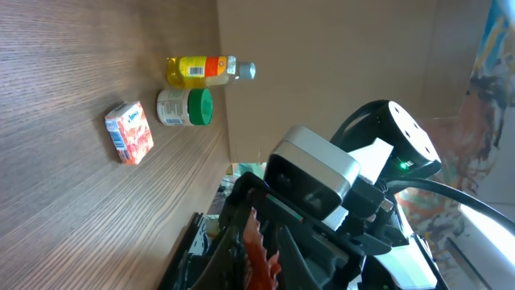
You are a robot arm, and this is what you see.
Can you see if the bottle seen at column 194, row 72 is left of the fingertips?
Yep.
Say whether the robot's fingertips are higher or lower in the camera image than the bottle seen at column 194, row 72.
Lower.
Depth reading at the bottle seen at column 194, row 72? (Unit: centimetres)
48.2 centimeters.
